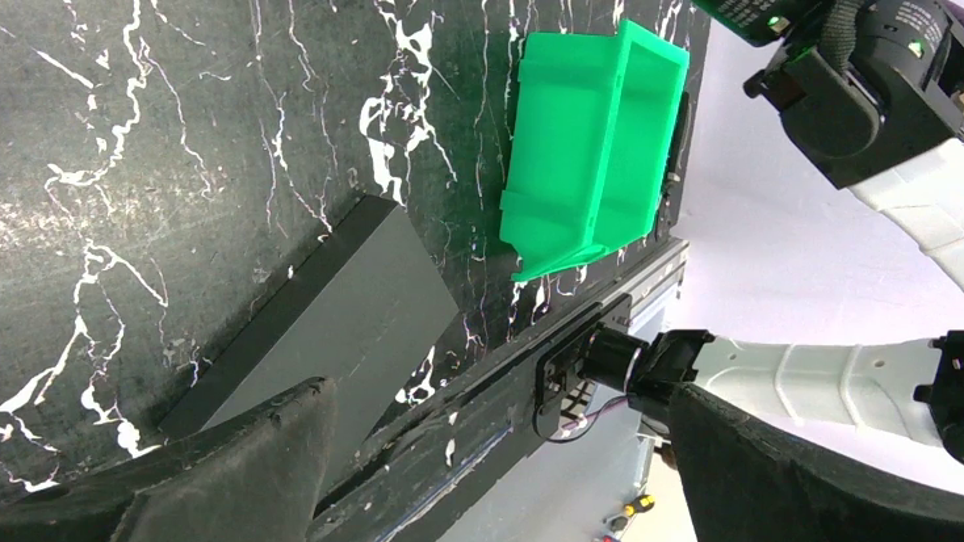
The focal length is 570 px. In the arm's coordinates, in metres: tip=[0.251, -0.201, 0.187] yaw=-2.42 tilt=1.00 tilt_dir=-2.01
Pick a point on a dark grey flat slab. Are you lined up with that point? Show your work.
Dark grey flat slab: at (344, 316)
Going straight down, the gripper lands at: (160, 240)
Error right in the picture ≈ 0.066 m
Error up in the picture ≈ -0.060 m
Picture right, in the arm's axes = (cos(yaw), sin(yaw)) = (cos(-2.42), sin(-2.42)) = (-0.751, -0.661)
Picture up, in the arm's axes = (-sin(yaw), cos(yaw)) = (0.661, -0.751)
Move = error right × picture right + error up × picture up = 0.066 × (-0.751, -0.661) + (-0.060) × (0.661, -0.751) = (-0.089, 0.001) m
Goal = tip + move = (0.251, -0.201) + (-0.089, 0.001) = (0.162, -0.200) m
Distance to move = √((-0.089)² + 0.001²) = 0.089 m
Lined up (within 0.02 m)? 0.089 ≥ 0.02, so no
